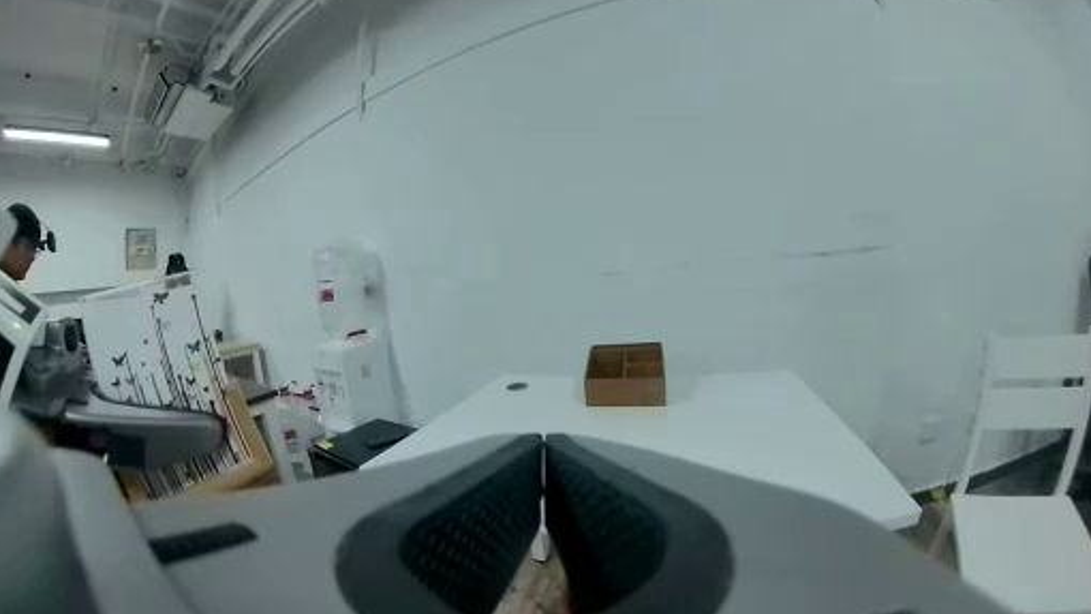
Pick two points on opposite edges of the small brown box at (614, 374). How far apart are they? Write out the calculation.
Actual span ≈ 20.4 cm
Endpoints: (587, 374), (664, 374)
Apparent span = 664 - 587 = 77 px
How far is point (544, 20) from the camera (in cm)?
119.1
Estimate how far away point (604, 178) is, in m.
1.137
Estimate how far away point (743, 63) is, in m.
0.920
